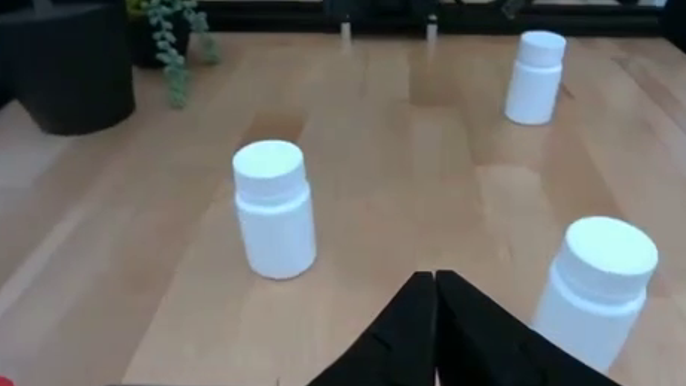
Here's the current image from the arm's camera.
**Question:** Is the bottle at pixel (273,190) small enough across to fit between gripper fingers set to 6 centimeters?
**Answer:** Yes.

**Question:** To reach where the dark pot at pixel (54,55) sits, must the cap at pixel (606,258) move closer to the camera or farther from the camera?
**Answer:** farther

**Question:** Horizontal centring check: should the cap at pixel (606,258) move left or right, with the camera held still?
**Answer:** left

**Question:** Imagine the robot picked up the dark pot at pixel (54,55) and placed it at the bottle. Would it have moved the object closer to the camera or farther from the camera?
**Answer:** closer

